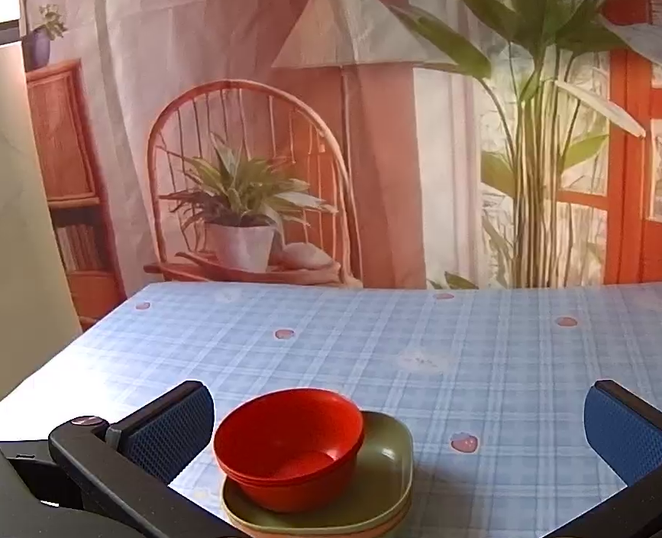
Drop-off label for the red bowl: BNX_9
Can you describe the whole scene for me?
A table with a blue checked cloth holds a red bowl resting on a green, rounded-corner dish. Two dark gripper fingers reach in from the left and right edges. Behind the table is a backdrop showing a wooden chair with a potted plant, a lamp and tall leafy greenery.
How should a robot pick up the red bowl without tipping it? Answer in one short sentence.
Grip it gently by the rim and lift it straight up, keeping it level.
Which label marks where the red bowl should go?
BNX_9
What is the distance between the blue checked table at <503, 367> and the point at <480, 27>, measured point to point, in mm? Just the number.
474
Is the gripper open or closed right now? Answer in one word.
Open
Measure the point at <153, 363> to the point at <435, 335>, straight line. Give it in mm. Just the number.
358
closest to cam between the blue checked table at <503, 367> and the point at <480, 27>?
blue checked table at <503, 367>
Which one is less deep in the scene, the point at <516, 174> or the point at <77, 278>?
point at <516, 174>
